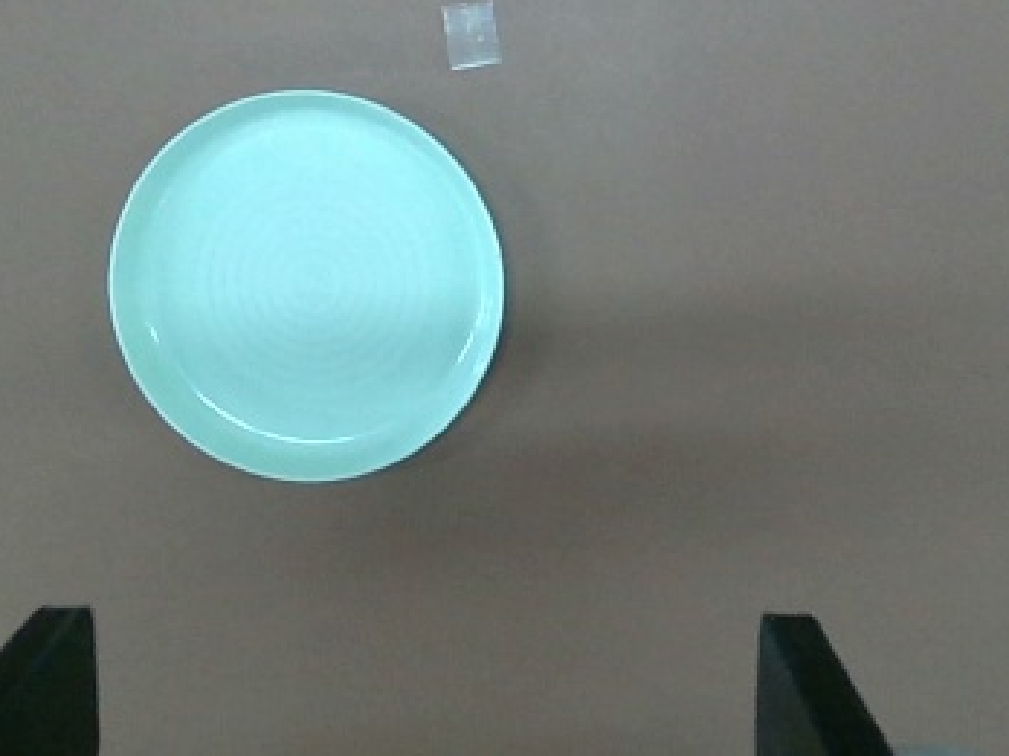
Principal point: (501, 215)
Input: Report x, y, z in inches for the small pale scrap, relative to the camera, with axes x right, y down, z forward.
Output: (-0.6, -3.5, 20.8)
